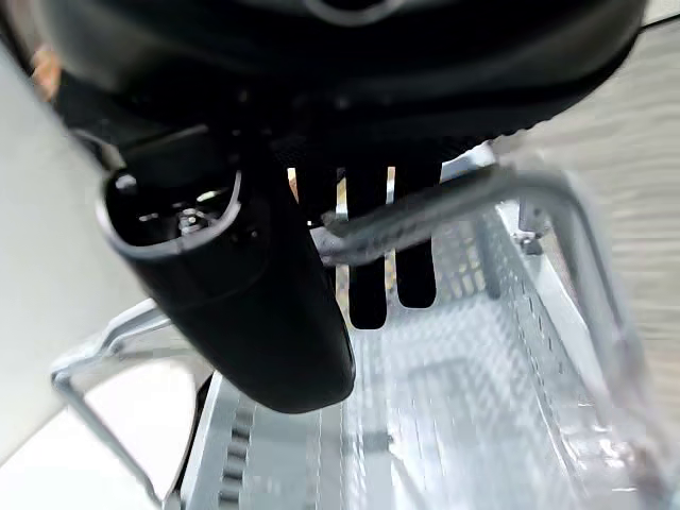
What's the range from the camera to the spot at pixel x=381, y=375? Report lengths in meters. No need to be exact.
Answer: Its depth is about 0.39 meters.
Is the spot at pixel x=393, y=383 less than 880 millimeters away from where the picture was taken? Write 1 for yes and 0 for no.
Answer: 1
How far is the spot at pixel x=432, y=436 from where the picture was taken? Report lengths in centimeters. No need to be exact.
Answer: I'd say 32 centimeters.
